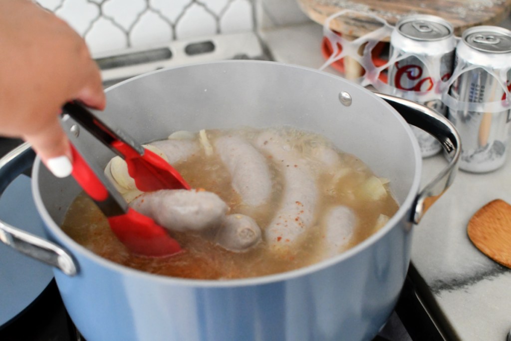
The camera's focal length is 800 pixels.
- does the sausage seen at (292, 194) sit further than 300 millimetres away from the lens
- Yes.
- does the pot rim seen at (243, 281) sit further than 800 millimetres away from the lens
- No.
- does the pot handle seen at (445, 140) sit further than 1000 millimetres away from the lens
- No.
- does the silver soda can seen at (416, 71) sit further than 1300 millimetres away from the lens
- No.
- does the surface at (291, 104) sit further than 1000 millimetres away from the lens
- No.
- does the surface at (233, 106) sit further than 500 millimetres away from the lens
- Yes.
